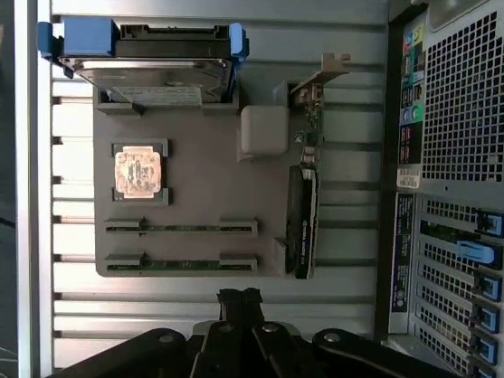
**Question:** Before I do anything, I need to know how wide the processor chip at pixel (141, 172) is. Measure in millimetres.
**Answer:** Roughly 45 mm.

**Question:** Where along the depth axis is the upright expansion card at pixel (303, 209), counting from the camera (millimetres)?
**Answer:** Roughly 281 mm.

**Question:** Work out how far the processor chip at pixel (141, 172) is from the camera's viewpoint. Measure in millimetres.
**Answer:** Roughly 336 mm.

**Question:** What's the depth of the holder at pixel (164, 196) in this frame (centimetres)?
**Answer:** Roughly 34 cm.

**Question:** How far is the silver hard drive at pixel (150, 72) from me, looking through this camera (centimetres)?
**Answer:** Roughly 21 cm.

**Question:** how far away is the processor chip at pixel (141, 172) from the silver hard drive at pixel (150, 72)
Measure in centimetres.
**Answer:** Roughly 14 cm.

